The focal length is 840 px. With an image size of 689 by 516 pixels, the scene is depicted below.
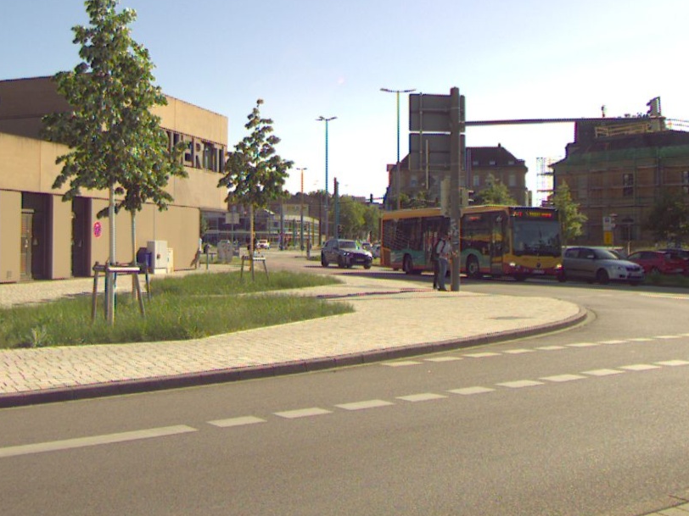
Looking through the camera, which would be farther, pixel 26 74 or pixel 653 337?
pixel 26 74

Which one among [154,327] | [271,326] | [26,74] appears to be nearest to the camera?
[154,327]

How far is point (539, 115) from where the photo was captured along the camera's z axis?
2881 centimetres

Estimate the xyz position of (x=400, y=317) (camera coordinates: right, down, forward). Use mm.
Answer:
(923, 976, 14938)

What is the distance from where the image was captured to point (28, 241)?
26.7 metres

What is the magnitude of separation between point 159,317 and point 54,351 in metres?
2.70

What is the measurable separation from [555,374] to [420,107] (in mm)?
19121

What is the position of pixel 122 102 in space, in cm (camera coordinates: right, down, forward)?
(-362, -246, 1325)

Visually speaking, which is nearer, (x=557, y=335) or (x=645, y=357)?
(x=645, y=357)

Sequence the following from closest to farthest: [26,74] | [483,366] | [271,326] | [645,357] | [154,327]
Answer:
1. [483,366]
2. [645,357]
3. [154,327]
4. [271,326]
5. [26,74]

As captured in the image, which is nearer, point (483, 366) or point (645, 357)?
point (483, 366)

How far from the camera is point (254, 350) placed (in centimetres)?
1056

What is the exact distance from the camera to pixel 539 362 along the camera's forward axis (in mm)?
10237

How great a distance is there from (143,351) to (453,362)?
3618 millimetres

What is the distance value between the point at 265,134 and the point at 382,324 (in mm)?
14628

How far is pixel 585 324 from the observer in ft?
48.6

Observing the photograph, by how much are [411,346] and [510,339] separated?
5.91 feet

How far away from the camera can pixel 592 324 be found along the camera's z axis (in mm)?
15103

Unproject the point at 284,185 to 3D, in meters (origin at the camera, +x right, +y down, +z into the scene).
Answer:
(-1.92, -2.22, 26.51)

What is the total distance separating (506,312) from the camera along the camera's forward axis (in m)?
16.2

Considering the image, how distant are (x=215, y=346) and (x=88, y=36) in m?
5.90

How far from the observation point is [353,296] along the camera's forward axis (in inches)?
805

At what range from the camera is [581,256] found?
36.8 meters
